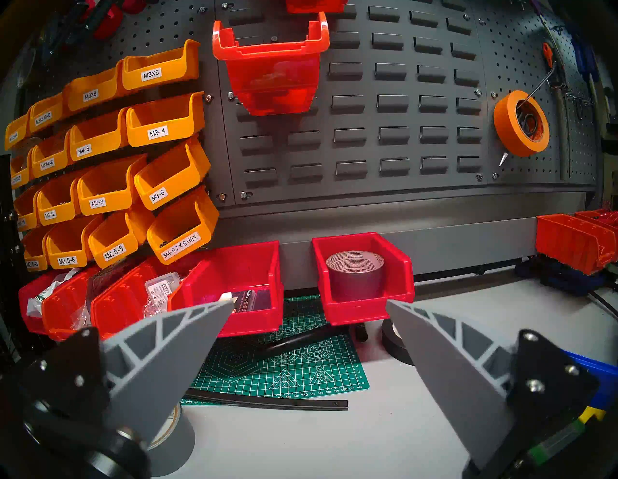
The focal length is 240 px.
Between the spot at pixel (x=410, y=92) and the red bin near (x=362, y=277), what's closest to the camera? red bin near (x=362, y=277)
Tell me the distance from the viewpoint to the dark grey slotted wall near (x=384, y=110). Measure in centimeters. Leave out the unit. 35.4
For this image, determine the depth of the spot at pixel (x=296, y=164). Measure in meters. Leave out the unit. 0.368
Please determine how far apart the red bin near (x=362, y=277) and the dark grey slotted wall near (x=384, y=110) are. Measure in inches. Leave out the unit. 10.4
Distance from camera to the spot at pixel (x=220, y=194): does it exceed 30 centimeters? yes
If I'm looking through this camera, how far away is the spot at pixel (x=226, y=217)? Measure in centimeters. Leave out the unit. 38.7
